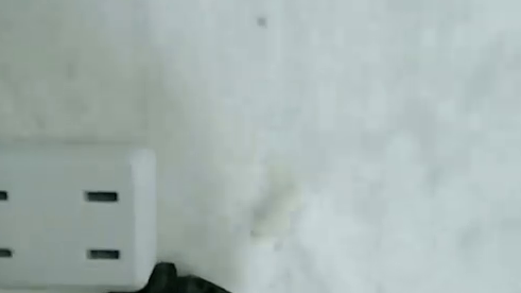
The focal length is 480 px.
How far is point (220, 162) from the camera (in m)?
0.122
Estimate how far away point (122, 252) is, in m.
0.120
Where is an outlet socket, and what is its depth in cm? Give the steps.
Position in the image: (31, 221)
Endpoints: (22, 144), (22, 288)
Span in pixels = 288 - 144 = 144 px
Actual span ≈ 3.7 cm
Distance from the camera = focal length * actual span / span in pixels = 480 * 3.7 / 144 = 12.3 cm
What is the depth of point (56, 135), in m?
0.123
